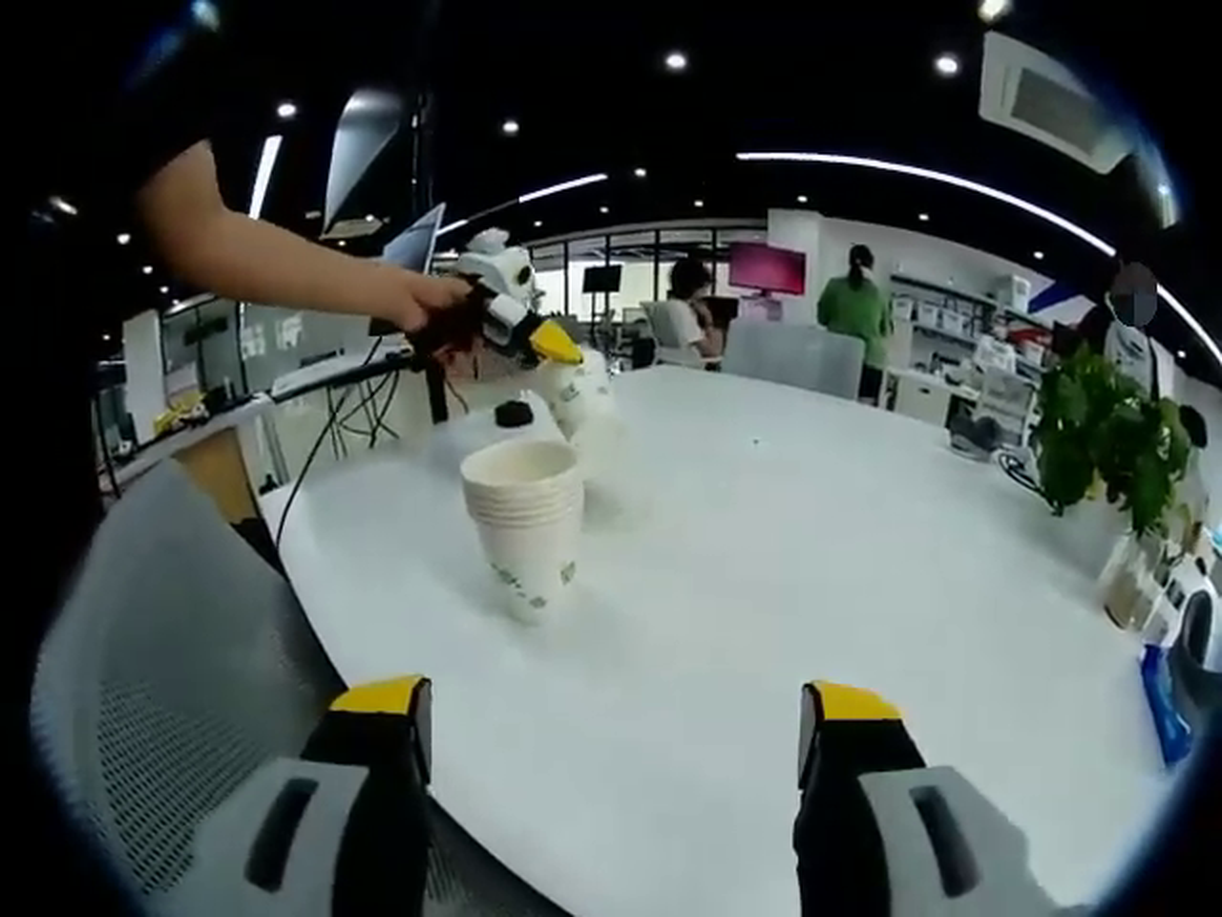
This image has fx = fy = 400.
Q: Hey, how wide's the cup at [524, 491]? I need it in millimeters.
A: 61
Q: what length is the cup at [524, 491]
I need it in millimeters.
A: 116
